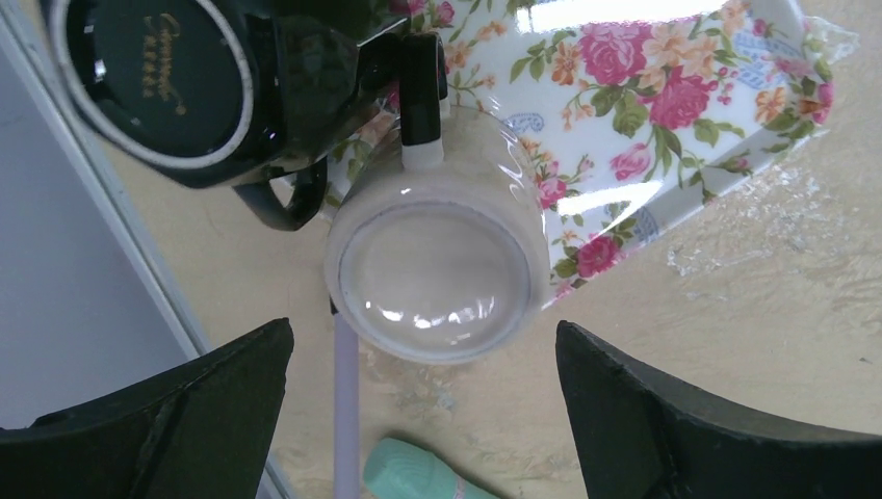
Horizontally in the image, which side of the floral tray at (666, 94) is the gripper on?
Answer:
left
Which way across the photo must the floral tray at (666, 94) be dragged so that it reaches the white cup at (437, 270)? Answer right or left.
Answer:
left
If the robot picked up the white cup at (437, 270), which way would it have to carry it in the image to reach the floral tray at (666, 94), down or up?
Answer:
up
